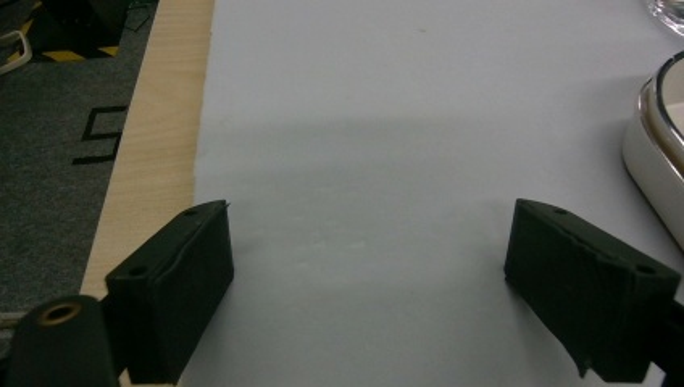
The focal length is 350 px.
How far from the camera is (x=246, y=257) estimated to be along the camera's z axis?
0.097 meters

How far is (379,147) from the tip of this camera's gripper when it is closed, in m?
0.027

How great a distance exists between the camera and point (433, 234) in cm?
10.4

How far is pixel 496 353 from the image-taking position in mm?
80

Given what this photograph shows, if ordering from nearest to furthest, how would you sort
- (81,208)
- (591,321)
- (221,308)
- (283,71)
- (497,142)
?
(591,321), (221,308), (497,142), (283,71), (81,208)

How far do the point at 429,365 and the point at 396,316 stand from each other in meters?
0.013

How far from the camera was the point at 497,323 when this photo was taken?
8.4 cm

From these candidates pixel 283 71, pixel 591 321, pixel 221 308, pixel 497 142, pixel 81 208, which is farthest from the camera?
pixel 81 208

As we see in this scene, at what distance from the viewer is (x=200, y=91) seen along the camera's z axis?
0.163 m

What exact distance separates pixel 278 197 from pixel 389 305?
51mm

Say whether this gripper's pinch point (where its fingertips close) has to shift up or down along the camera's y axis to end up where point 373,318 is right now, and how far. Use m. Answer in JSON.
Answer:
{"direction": "down", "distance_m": 0.023}

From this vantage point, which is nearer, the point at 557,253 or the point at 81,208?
the point at 557,253

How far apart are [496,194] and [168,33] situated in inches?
7.15

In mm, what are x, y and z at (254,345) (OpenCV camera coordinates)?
(-21, 36, 83)

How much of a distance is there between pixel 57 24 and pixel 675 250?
1.507 m

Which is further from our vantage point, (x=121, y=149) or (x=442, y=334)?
(x=121, y=149)

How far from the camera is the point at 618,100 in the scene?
0.439 ft

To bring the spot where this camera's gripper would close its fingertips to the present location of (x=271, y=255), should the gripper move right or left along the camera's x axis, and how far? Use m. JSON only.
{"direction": "left", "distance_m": 0.028}

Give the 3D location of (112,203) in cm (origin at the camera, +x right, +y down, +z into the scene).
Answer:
(-8.9, 0.4, 13.4)

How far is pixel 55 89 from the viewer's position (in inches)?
40.92

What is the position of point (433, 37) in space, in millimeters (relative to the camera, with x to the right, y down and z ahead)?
(40, -69, 153)

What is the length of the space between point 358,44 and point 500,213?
95 mm

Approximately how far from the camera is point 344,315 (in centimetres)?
8.6

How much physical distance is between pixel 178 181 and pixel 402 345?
0.105 metres

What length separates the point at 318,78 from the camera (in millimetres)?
143

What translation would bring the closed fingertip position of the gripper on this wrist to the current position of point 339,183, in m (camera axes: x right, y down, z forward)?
(-0.010, -0.011, 0.005)

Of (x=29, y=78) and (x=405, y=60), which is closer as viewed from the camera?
(x=405, y=60)
